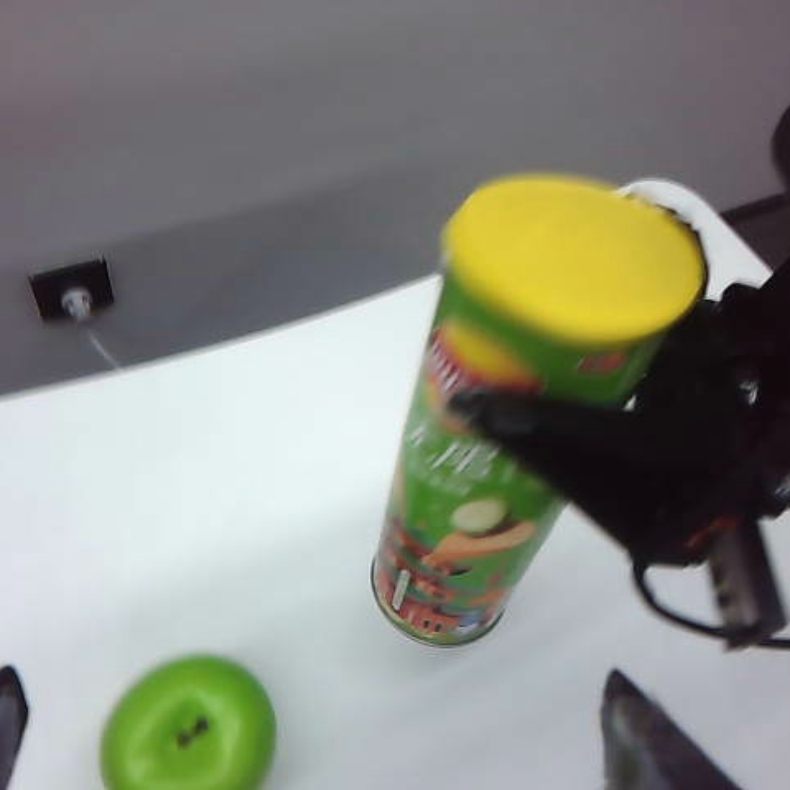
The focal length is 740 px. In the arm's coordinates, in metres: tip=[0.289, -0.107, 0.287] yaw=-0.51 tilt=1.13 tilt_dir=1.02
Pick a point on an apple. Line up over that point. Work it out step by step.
Apple: pixel (190, 746)
Going straight down, the gripper lands: below the image
Gap right in the image ~ -0.048 m
Gap up in the image ~ 0.044 m
Image right, in the arm's axes = (cos(yaw), sin(yaw)) = (cos(-0.51), sin(-0.51)) = (0.873, -0.488)
Image up, in the arm's axes = (-sin(yaw), cos(yaw)) = (0.488, 0.873)
Move = gap right * image right + gap up * image up = -0.048 * (0.873, -0.488) + 0.044 * (0.488, 0.873) = (-0.020, 0.062) m
Target = tip + move = (0.289, -0.107) + (-0.020, 0.062) = (0.269, -0.045) m
Length of the move = sqrt((-0.020)**2 + 0.062**2) = 0.065 m
Lined up to begin with (within 0.02 m)? 0.065 >= 0.02, so no
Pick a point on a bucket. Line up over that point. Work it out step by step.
Bucket: pixel (491, 496)
Going straight down, the gripper lands: below the image
Gap right in the image ~ 0.060 m
Gap up in the image ~ 0.100 m
Image right, in the arm's axes = (cos(yaw), sin(yaw)) = (cos(-0.51), sin(-0.51)) = (0.873, -0.488)
Image up, in the arm's axes = (-sin(yaw), cos(yaw)) = (0.488, 0.873)
Move = gap right * image right + gap up * image up = 0.060 * (0.873, -0.488) + 0.100 * (0.488, 0.873) = (0.101, 0.058) m
Target = tip + move = (0.289, -0.107) + (0.101, 0.058) = (0.390, -0.049) m
Length of the move = sqrt(0.101**2 + 0.058**2) = 0.116 m
Lined up to begin with (within 0.02 m)? 0.116 >= 0.02, so no
